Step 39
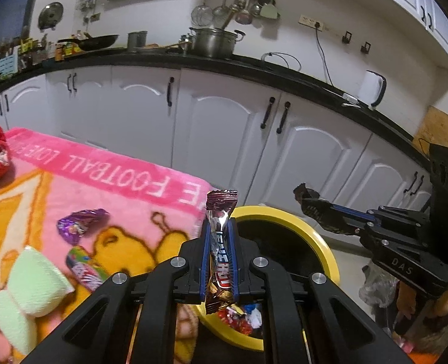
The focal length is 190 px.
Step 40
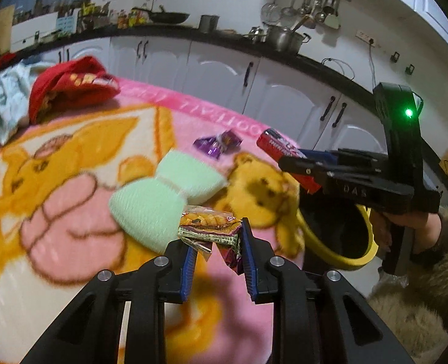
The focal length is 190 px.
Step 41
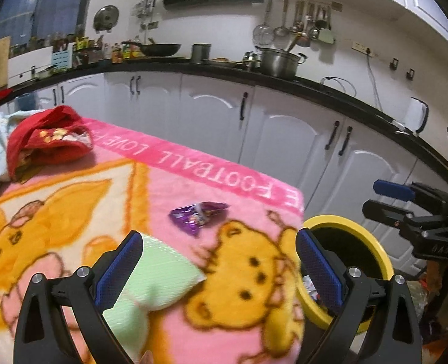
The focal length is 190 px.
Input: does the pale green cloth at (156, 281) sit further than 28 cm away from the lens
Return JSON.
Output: {"estimate": false}
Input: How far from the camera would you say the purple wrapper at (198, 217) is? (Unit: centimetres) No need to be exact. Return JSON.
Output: {"estimate_cm": 25}
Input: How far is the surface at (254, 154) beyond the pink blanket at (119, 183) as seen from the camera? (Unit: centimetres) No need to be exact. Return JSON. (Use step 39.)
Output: {"estimate_cm": 47}
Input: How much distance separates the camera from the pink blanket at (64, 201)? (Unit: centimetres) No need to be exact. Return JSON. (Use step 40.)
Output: {"estimate_cm": 16}
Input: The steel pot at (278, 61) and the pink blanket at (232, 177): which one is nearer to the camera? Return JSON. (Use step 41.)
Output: {"estimate": "pink blanket"}
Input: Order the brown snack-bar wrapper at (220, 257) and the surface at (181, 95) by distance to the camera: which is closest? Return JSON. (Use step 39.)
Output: {"estimate": "brown snack-bar wrapper at (220, 257)"}
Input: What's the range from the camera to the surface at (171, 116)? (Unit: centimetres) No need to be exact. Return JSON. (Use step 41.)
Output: {"estimate_cm": 99}
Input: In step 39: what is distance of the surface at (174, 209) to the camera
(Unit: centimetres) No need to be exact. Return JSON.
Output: {"estimate_cm": 26}
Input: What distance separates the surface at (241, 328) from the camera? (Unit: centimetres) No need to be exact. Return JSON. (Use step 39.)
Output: {"estimate_cm": 34}
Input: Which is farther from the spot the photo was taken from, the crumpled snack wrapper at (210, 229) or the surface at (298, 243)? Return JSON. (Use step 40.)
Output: {"estimate": "surface at (298, 243)"}
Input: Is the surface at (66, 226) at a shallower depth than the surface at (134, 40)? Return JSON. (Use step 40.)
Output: {"estimate": true}
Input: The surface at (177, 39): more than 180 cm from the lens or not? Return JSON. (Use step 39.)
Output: {"estimate": false}
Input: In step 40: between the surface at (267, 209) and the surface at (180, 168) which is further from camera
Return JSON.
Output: {"estimate": "surface at (267, 209)"}
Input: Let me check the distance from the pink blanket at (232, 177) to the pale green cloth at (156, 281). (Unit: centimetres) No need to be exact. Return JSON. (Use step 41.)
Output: {"estimate_cm": 25}
